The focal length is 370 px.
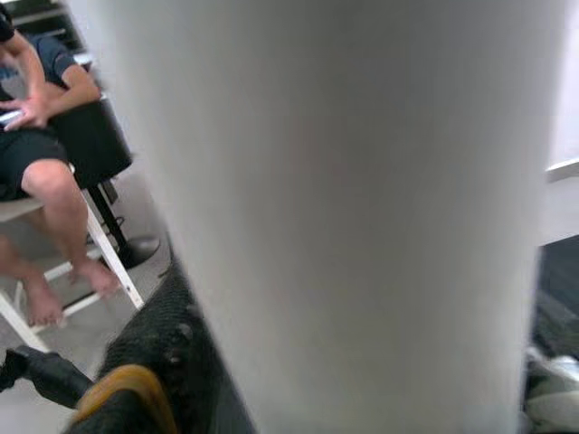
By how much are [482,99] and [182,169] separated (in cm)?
4.1

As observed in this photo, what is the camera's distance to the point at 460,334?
0.168 feet

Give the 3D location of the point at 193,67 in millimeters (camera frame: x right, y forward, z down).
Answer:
(-13, 50, -20)

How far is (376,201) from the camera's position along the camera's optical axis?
4.9cm

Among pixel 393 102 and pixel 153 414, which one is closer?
pixel 393 102

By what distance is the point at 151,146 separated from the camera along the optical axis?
0.200ft

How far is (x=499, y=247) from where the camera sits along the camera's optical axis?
0.160 feet

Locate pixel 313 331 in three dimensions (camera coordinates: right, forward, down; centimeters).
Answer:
(0.3, 5.0, 1.6)

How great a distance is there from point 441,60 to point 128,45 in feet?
0.144

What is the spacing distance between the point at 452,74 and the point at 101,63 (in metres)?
0.055

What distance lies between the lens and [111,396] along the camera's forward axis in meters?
0.062

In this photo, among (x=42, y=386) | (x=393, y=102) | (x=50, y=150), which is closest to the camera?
(x=393, y=102)

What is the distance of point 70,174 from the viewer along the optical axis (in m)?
0.945

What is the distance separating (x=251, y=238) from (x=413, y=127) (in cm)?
2.4

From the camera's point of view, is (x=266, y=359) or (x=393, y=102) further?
(x=266, y=359)

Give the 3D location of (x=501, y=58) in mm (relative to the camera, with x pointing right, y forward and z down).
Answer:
(23, 39, -17)

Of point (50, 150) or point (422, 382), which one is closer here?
point (422, 382)

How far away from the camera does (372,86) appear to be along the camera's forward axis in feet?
0.117

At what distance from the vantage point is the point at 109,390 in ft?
0.204

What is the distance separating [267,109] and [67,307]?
1.199 metres

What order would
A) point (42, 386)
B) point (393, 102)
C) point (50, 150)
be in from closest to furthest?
point (393, 102)
point (42, 386)
point (50, 150)

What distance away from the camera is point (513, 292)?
56 mm
